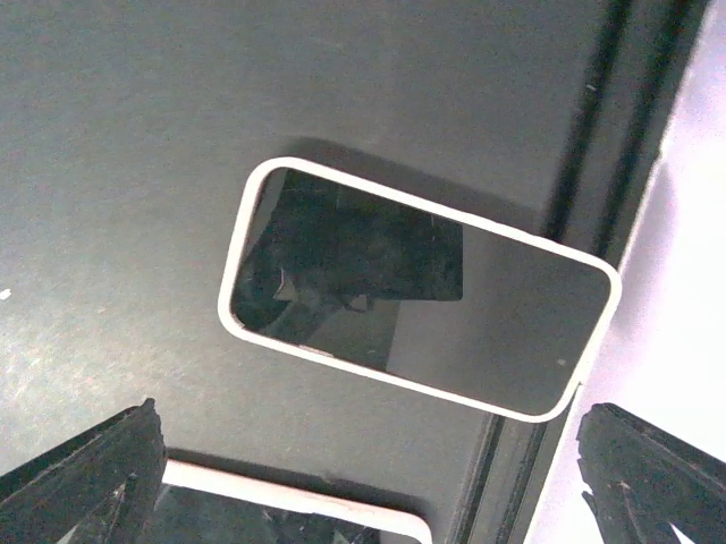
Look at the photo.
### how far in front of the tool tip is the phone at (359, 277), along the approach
3.5 inches.

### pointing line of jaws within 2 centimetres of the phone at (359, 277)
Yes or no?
Yes.

